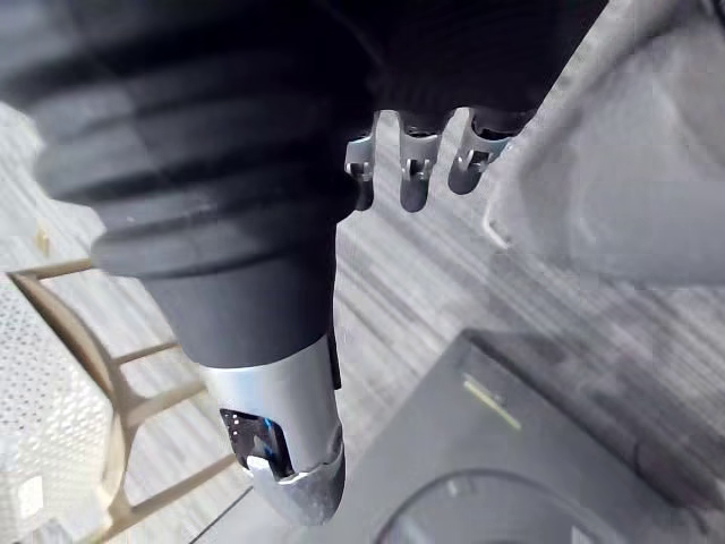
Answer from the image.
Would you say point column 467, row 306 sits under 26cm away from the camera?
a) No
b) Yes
a) No
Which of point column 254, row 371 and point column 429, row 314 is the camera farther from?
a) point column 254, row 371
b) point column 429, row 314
b) point column 429, row 314
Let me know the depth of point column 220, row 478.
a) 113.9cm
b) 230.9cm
a) 113.9cm
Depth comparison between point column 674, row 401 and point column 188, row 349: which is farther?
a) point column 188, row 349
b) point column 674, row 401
b) point column 674, row 401
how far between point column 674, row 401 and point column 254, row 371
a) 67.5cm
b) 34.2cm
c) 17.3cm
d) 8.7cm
a) 67.5cm
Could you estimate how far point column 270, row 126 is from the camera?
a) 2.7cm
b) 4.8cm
b) 4.8cm
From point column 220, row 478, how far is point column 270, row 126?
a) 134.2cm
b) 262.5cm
a) 134.2cm
